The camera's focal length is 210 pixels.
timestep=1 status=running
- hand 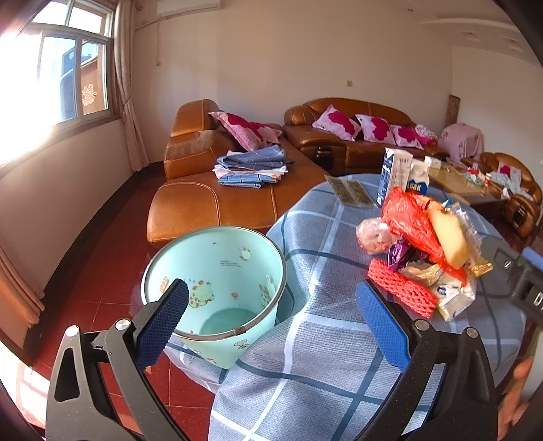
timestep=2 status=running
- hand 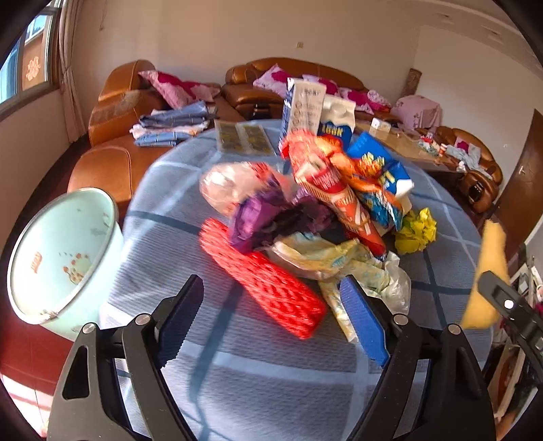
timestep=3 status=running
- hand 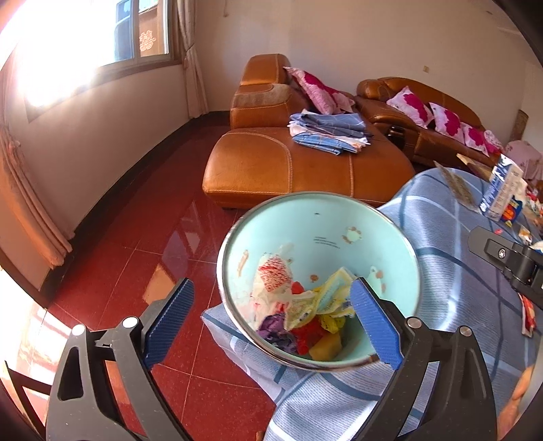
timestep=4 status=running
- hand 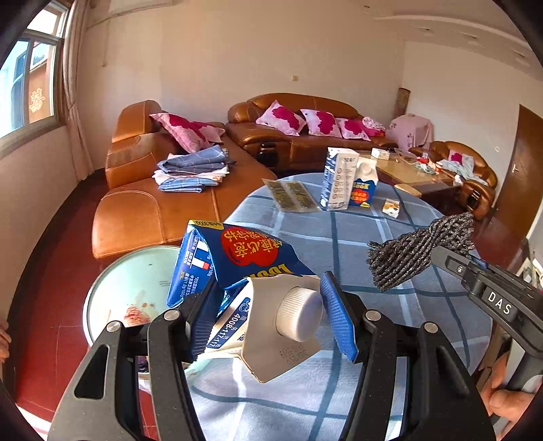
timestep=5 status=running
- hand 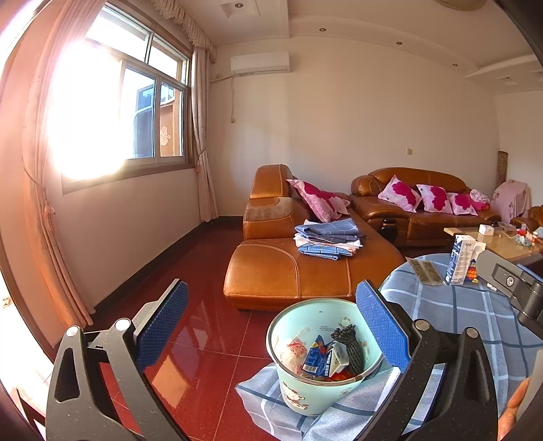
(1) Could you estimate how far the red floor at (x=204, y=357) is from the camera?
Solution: 2.8 ft
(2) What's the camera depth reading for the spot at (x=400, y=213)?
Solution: 5.9 ft
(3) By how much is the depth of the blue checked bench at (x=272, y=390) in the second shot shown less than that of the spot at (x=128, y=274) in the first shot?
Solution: 3.0 ft
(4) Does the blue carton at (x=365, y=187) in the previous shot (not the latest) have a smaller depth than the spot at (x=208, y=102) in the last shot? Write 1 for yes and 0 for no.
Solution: 1
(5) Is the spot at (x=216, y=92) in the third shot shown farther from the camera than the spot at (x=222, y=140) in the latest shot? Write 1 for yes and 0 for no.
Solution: 0
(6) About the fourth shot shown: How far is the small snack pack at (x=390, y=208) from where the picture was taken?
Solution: 1.4 ft
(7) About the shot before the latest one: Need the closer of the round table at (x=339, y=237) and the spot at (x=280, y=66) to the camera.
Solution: The round table at (x=339, y=237)
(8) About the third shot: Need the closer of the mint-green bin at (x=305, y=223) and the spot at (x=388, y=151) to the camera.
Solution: The mint-green bin at (x=305, y=223)
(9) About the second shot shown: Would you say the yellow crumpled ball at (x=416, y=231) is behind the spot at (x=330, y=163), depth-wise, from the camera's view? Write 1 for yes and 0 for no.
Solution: 1
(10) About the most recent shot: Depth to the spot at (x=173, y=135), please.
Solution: 7.2 ft
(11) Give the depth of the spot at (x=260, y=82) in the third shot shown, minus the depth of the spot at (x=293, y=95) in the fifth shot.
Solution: -4.4 ft
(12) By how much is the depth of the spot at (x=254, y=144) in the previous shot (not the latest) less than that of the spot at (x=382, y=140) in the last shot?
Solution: 2.2 ft
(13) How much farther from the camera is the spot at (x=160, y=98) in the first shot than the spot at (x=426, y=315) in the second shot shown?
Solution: 6.2 ft
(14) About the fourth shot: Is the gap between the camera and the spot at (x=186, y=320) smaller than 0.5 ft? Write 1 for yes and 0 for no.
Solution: 1
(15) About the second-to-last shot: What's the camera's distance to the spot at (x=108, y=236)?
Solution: 2.3 ft
